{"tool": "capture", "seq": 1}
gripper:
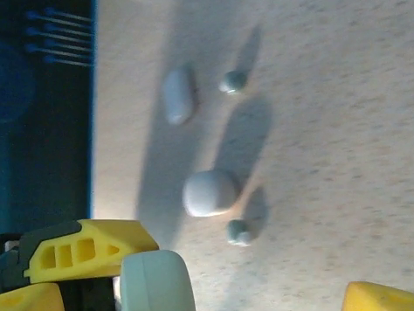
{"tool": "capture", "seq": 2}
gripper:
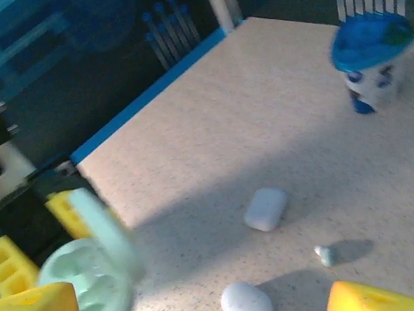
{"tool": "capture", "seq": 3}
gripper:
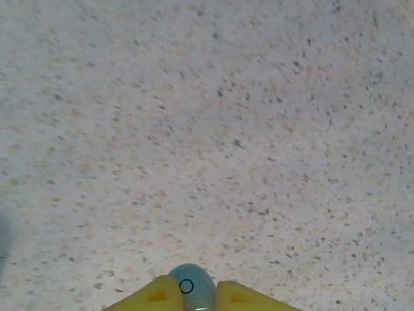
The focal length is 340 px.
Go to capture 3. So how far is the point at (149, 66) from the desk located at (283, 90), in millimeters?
80 mm
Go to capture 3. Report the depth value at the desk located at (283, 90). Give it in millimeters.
201 mm
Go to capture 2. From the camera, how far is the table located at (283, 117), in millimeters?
560 mm
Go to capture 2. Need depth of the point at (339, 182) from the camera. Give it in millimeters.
435 mm
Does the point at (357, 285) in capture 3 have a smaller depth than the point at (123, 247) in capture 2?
no
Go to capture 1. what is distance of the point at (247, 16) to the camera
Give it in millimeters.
305 mm
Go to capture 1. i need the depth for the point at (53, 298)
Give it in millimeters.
85 mm
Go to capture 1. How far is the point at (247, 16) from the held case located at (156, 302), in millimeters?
261 mm
